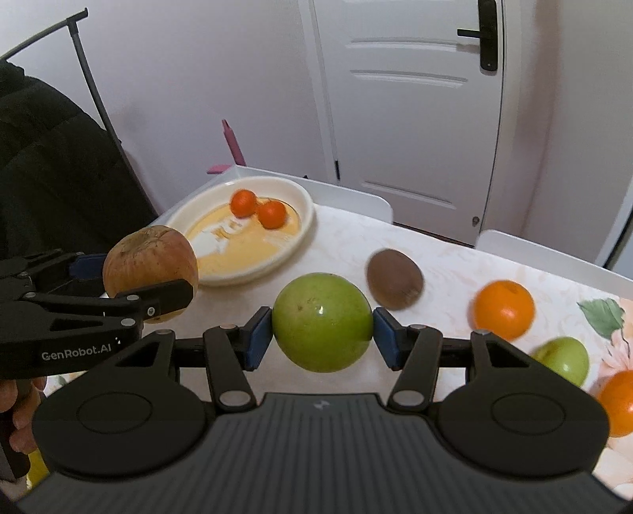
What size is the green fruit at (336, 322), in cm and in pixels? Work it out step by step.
Physical span ≈ 4.4 cm
Edge pixels: (272, 322), (372, 322)
Apparent span = 372 - 272 = 100 px
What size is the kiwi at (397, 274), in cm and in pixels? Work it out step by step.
Physical span ≈ 4.9 cm
Edge pixels: (374, 298), (412, 260)
Apparent span = sqrt((412 - 374)^2 + (298 - 260)^2) = 54 px
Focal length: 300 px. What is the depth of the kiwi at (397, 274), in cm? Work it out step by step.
Distance = focal length * physical span / apparent span = 300 * 4.9 / 54 = 27.2 cm
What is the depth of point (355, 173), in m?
1.46
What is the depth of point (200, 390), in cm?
22.4
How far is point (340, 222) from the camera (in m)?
0.37
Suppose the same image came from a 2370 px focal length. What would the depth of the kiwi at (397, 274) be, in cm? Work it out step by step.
Distance = focal length * physical span / apparent span = 2370 * 4.9 / 54 = 215.1 cm
